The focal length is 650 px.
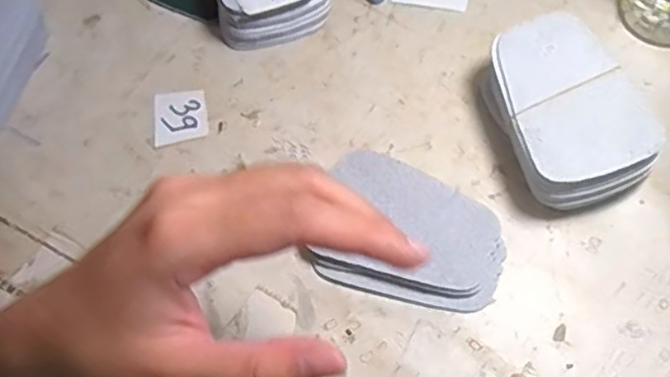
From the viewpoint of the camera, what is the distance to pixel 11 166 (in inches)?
16.39

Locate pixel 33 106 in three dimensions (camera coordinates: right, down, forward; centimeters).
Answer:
(-19.6, -5.4, 43.3)

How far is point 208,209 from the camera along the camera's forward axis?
8.21 inches

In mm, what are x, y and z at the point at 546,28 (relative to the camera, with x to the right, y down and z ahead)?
(123, -93, 376)

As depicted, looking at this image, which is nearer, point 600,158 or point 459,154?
point 600,158

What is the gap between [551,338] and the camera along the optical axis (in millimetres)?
345

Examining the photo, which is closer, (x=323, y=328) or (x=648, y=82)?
(x=323, y=328)

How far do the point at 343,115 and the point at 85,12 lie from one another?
0.197 metres

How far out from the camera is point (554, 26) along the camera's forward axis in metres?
0.376

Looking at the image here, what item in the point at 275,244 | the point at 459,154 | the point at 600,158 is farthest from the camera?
the point at 459,154

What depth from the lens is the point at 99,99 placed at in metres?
0.428

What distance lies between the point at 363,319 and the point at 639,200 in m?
0.175

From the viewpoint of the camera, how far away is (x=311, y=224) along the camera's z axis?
7.83 inches

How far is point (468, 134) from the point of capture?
40.2 cm

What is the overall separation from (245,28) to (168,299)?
0.251 metres

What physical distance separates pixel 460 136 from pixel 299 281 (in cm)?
13.3

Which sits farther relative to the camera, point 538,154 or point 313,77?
point 313,77

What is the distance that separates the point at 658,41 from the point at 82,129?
1.235 ft

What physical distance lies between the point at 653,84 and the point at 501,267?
163 millimetres

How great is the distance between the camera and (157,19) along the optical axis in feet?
1.489

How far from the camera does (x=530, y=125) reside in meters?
0.356

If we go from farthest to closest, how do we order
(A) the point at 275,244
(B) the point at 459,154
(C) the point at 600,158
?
1. (B) the point at 459,154
2. (C) the point at 600,158
3. (A) the point at 275,244

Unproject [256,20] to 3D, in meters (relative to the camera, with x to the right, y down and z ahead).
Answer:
(-0.049, -0.105, 0.413)
